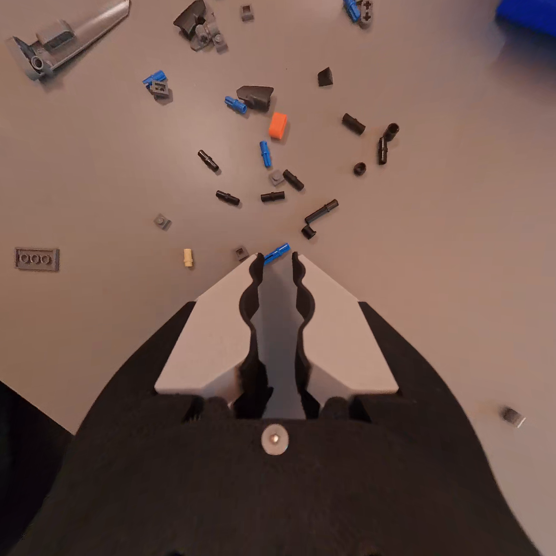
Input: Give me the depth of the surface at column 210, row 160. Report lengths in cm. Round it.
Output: 16 cm
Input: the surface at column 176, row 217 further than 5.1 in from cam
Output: yes
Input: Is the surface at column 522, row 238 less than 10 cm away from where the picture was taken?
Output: no
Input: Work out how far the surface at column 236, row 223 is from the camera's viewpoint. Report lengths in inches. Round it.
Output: 6 in
